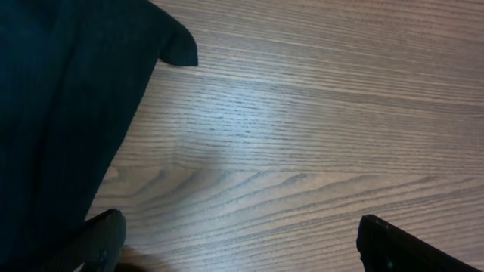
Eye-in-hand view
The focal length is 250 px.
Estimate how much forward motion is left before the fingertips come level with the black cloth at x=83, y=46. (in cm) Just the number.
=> 13.3
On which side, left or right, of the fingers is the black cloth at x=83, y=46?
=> left
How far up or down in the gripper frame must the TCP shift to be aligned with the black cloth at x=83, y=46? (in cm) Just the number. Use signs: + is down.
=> -5.2
